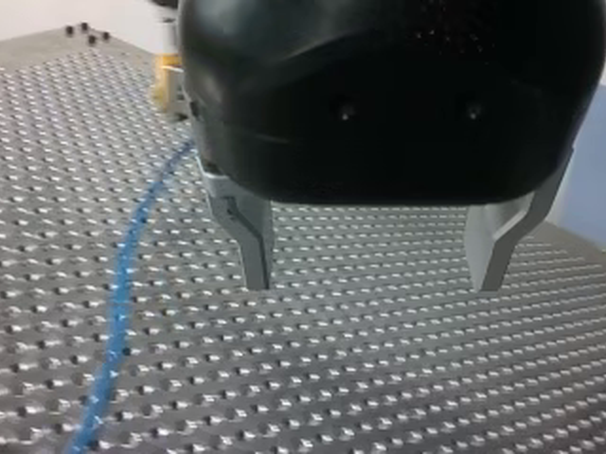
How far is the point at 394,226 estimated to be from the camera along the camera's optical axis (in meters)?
0.552

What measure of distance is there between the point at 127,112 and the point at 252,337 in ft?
1.028

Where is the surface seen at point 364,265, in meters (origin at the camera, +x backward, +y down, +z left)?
(-0.479, 0.033, -0.052)

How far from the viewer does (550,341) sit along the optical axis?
468 mm

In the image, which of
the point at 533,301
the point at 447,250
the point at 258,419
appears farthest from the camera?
the point at 447,250

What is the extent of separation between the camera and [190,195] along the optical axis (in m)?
0.489

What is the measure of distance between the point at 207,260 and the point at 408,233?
0.694 feet

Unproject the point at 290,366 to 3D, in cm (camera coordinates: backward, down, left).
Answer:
(-35.9, 8.7, 0.8)

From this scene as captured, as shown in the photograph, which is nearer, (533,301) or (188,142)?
(533,301)

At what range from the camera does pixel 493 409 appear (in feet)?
1.246

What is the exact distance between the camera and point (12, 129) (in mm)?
493

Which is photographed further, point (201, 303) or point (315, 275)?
point (315, 275)

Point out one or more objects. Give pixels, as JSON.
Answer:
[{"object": "blue cable", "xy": [122, 320]}]

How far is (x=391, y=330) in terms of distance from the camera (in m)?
0.421

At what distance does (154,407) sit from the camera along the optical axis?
307 mm

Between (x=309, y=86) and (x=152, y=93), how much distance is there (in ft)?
1.933

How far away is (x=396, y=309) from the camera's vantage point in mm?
441

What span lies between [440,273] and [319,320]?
153mm
